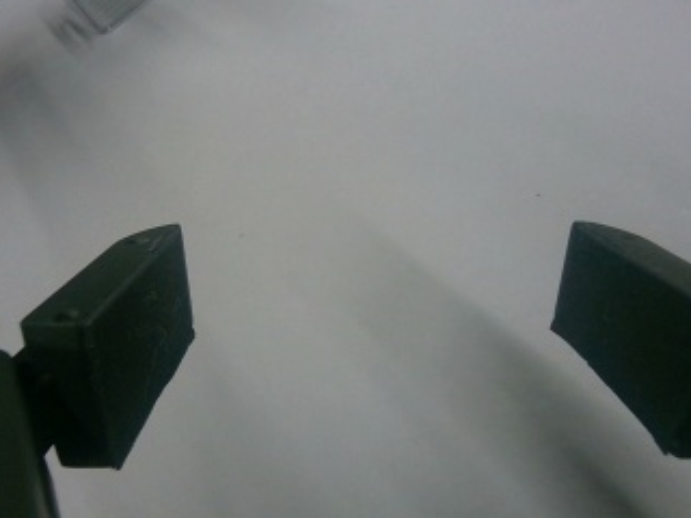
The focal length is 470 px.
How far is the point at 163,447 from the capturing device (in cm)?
15.0

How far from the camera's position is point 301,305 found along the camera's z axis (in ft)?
0.526

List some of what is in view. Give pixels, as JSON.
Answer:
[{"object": "clear stand", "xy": [104, 9]}]

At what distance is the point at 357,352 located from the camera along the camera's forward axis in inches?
5.69

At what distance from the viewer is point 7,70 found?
0.358 meters

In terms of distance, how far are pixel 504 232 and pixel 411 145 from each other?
0.054 metres

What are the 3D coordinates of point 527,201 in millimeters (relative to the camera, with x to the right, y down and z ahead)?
(59, -18, 151)

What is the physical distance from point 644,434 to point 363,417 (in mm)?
69

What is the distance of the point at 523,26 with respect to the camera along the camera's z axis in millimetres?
193

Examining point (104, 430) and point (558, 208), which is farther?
point (558, 208)

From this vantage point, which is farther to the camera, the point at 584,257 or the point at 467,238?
the point at 467,238

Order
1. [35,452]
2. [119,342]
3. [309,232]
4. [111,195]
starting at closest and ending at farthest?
[35,452], [119,342], [309,232], [111,195]

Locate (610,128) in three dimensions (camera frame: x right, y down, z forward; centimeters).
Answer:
(8.7, -4.3, 15.5)

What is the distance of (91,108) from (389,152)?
0.206m

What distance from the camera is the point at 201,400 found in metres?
0.154

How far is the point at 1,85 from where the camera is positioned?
346 millimetres

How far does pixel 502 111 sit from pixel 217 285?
12.5cm

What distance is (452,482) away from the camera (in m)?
0.118
